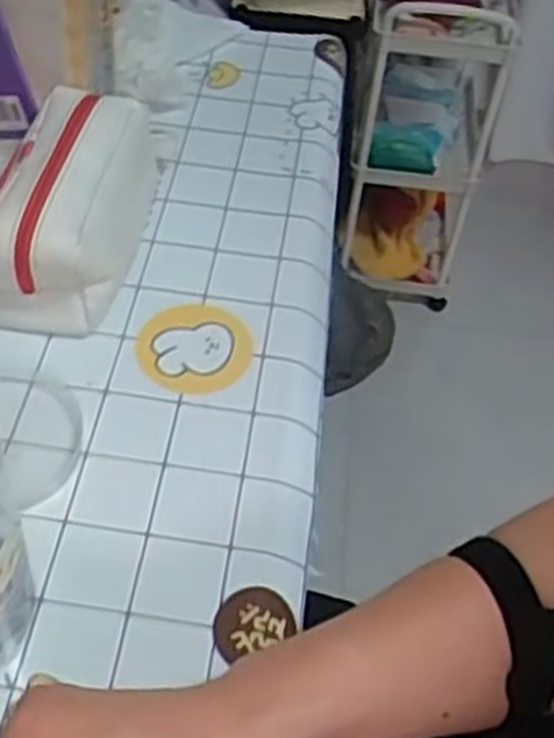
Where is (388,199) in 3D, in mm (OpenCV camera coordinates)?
(210, -320, 1718)

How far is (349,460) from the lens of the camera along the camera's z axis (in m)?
1.734

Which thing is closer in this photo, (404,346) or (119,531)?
(119,531)

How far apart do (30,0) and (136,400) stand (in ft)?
1.010

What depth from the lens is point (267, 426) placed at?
601 millimetres

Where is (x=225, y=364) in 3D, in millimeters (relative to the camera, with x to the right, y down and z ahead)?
(-36, -4, 633)

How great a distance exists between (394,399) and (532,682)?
1357 mm

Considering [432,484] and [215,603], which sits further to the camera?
[432,484]

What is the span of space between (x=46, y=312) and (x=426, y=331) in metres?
1.270

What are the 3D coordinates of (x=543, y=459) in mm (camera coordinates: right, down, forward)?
(543, 183, 1895)

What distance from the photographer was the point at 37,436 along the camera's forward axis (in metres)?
0.577

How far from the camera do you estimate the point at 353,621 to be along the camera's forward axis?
1.425 ft

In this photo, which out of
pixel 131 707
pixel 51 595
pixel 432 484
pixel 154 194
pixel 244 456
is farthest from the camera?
pixel 432 484

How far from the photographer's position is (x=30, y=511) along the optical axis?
543 millimetres

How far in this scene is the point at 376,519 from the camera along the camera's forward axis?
172.6cm

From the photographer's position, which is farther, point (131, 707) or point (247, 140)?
point (247, 140)

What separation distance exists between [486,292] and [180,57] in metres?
1.121

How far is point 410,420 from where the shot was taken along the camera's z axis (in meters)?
1.793

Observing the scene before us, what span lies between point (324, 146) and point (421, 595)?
0.487 meters

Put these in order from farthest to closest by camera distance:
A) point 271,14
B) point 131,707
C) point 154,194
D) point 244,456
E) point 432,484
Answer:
point 432,484, point 271,14, point 154,194, point 244,456, point 131,707

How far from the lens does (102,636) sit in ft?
1.644

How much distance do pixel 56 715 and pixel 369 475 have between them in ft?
4.577

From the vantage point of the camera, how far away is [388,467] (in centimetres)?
175.8
